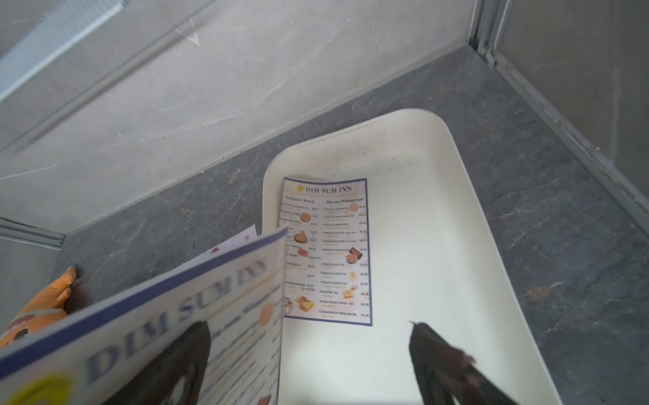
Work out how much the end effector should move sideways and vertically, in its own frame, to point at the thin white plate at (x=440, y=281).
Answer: right 0.154 meters; down 0.116 meters
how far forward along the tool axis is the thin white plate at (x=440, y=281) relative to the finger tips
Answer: 0.146 meters
